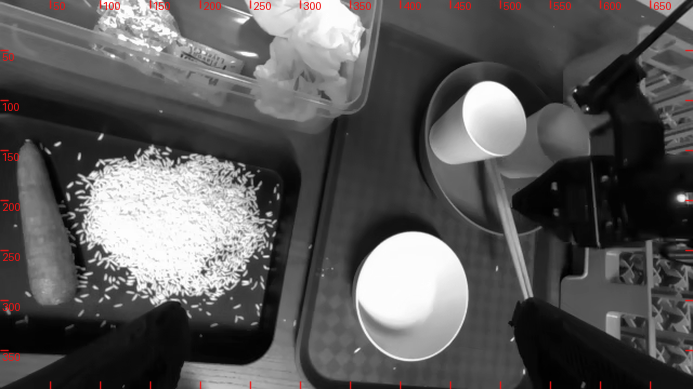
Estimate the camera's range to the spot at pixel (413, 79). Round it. Depth: 43 centimeters.
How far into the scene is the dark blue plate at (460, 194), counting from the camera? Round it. Its depth is about 42 centimeters.
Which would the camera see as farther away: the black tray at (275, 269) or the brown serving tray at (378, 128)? The brown serving tray is more distant.
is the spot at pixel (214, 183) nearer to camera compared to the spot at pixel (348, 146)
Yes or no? Yes
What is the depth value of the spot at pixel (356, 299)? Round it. It's roughly 33 centimeters from the lens.
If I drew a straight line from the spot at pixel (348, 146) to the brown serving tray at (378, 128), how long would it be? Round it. About 4 centimeters.
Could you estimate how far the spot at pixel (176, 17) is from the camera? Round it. Looks like 35 centimeters.
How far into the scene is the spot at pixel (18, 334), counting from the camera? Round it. 27 centimeters from the camera.
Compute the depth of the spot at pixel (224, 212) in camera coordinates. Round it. Depth: 33 centimeters.
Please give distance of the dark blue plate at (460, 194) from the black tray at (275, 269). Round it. Straight line: 23 centimeters.
